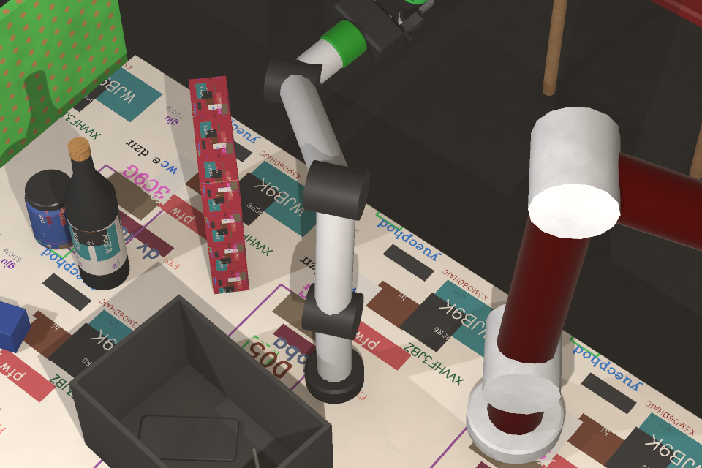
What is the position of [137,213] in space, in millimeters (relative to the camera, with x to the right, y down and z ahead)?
(-335, -32, 2683)

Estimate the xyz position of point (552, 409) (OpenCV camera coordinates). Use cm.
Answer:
(28.6, 24.8, 242.9)

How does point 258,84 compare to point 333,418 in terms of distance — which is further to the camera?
point 258,84

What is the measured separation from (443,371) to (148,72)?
75.5 centimetres

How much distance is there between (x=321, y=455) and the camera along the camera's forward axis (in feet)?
7.541

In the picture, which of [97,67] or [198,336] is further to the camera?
[97,67]

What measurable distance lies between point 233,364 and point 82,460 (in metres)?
0.262

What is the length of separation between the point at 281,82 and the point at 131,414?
524mm

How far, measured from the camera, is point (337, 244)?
2223mm

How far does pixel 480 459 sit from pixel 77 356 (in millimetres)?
613

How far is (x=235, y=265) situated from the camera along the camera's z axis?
8.331ft

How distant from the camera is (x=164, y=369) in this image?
2470 mm

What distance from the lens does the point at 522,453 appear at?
94.13 inches

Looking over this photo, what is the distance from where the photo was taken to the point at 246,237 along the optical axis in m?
2.655

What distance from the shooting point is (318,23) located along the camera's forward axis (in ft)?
12.830

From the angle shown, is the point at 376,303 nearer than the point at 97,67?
Yes

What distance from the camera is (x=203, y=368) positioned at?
2480 mm
